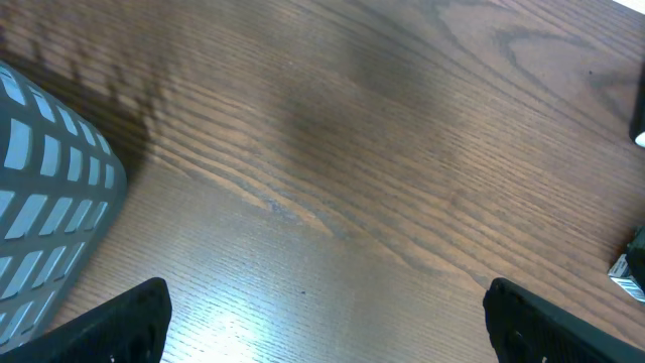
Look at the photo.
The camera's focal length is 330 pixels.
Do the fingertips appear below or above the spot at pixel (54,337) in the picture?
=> above
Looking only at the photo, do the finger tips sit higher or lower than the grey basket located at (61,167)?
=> lower
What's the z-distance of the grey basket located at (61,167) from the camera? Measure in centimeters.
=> 17.9
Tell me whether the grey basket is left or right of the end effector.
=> left
